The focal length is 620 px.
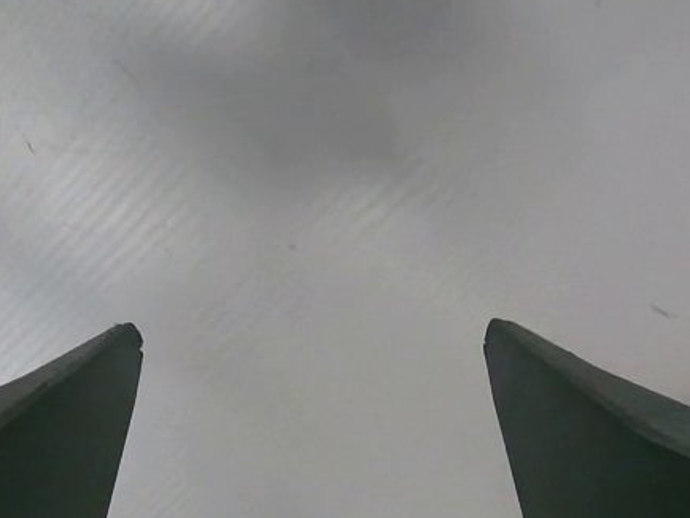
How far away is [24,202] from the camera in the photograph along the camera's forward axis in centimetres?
21.5

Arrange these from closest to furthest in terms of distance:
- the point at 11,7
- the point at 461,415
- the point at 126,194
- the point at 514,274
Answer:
the point at 11,7 → the point at 126,194 → the point at 514,274 → the point at 461,415

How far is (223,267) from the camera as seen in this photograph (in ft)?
0.77

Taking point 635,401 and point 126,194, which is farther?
point 126,194

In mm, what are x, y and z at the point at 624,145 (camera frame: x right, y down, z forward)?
(103, -42, 234)

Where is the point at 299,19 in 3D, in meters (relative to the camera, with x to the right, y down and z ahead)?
(-0.015, -0.078, 0.202)

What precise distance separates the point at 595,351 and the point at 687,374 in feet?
0.16

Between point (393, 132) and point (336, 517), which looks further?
point (336, 517)

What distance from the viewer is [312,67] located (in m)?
0.21

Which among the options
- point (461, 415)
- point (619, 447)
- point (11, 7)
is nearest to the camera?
point (619, 447)

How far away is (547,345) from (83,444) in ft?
0.30

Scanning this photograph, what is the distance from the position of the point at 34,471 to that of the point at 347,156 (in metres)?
0.15

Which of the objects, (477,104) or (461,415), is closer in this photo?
(477,104)

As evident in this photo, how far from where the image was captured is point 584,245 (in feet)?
0.82

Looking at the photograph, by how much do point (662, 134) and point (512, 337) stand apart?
0.470ft

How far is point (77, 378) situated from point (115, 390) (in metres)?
0.02

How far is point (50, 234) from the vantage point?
8.68 inches

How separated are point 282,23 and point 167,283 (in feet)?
0.34

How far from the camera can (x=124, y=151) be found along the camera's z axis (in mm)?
212

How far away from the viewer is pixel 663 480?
0.08 meters

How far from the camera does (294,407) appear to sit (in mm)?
265

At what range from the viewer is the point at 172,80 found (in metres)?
0.20

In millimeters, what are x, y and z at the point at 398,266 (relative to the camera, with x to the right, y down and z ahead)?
(20, 3, 243)
